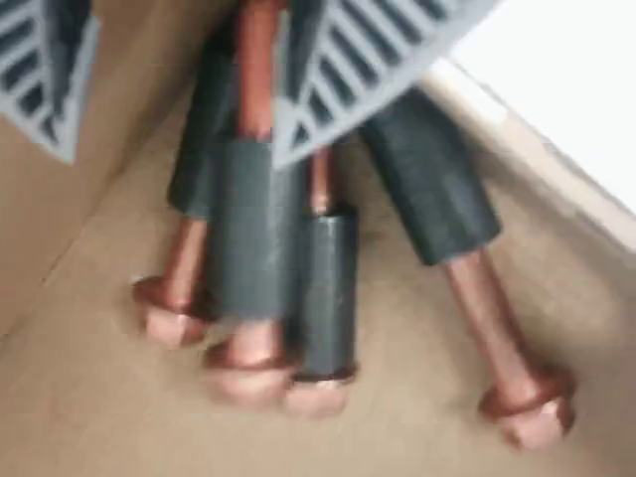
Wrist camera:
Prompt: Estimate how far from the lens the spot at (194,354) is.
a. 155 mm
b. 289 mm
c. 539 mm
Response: a. 155 mm

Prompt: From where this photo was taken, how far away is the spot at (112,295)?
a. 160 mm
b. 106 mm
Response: a. 160 mm

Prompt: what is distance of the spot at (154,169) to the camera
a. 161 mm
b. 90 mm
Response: a. 161 mm

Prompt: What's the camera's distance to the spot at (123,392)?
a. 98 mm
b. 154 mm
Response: b. 154 mm

